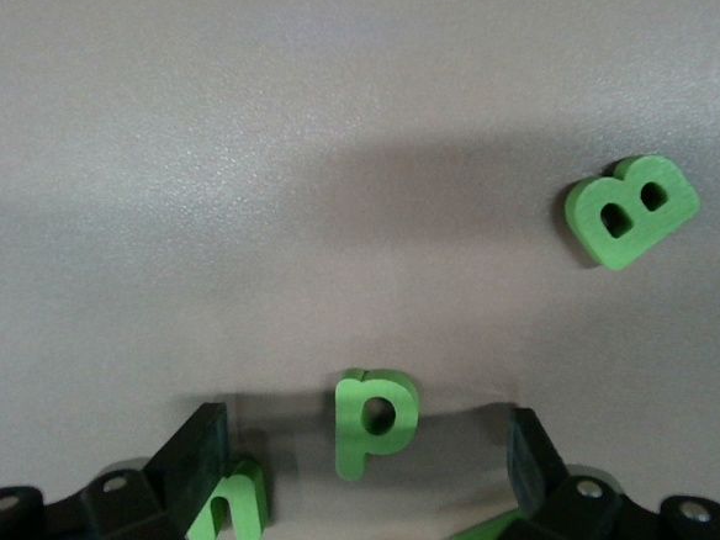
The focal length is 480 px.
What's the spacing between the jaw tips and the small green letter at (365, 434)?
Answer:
~23 millimetres
